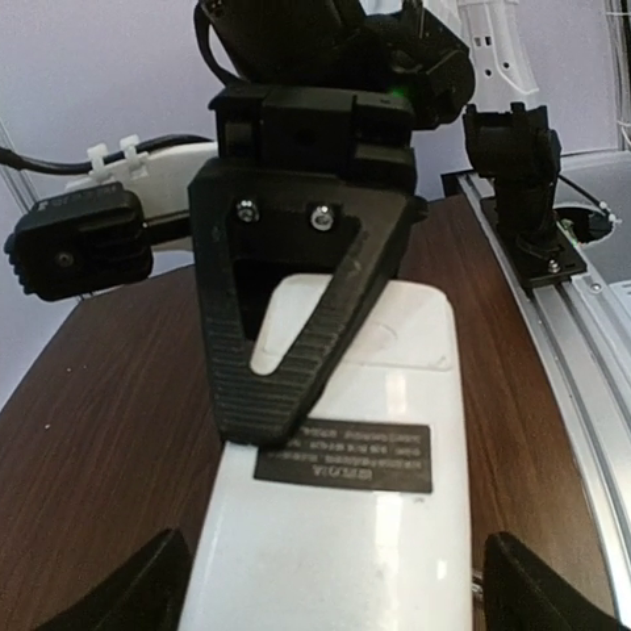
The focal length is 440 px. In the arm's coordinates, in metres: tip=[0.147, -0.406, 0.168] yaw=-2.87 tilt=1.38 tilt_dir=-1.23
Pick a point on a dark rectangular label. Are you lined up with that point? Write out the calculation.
Dark rectangular label: pixel (338, 454)
Going straight down, the gripper lands at: (335, 558)
Offset right in the image: about 0.009 m
Offset up in the image: about 0.012 m
Image right, in the arm's axes = (cos(yaw), sin(yaw)) = (cos(-2.87), sin(-2.87)) = (-0.963, -0.268)
Image up, in the arm's axes = (-sin(yaw), cos(yaw)) = (0.268, -0.963)
Move = offset right * image right + offset up * image up = 0.009 * (-0.963, -0.268) + 0.012 * (0.268, -0.963) = (-0.005, -0.014) m
Goal = tip + move = (0.147, -0.406) + (-0.005, -0.014) = (0.142, -0.420) m
Length of the move = sqrt((-0.005)^2 + (-0.014)^2) = 0.015 m
Lined up (within 0.02 m)? 0.015 < 0.02, so yes
